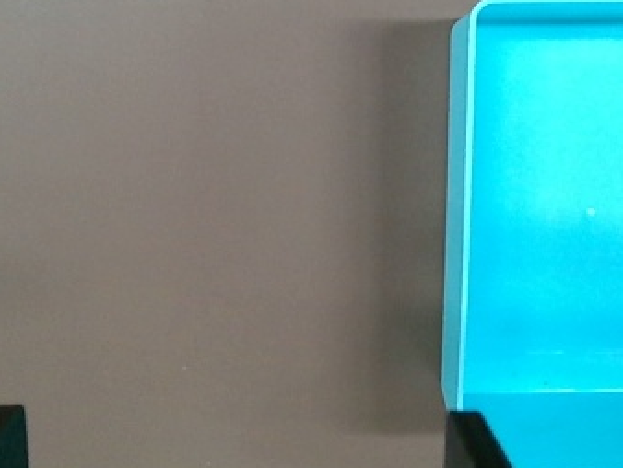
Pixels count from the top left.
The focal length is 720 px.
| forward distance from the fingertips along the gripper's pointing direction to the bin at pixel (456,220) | 0.335 metres |
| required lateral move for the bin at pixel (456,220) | Right |
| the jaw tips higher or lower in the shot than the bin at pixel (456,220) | Lower |
